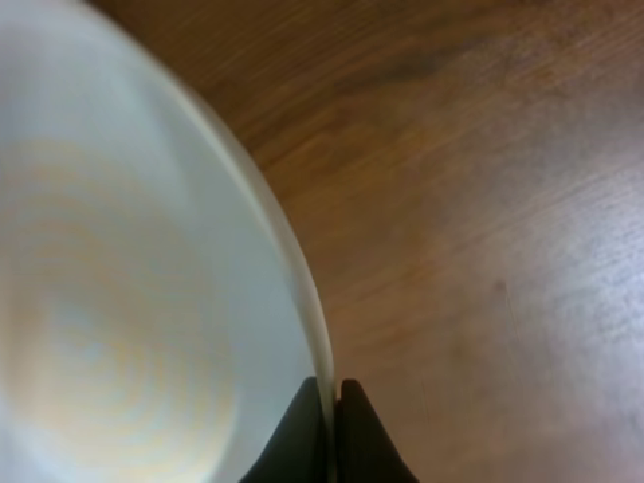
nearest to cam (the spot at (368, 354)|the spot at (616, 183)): the spot at (616, 183)
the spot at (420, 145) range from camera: 187 mm
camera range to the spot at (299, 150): 193 mm
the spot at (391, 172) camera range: 192 mm
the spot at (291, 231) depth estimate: 203 mm
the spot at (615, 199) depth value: 185 mm
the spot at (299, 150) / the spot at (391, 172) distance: 41 mm
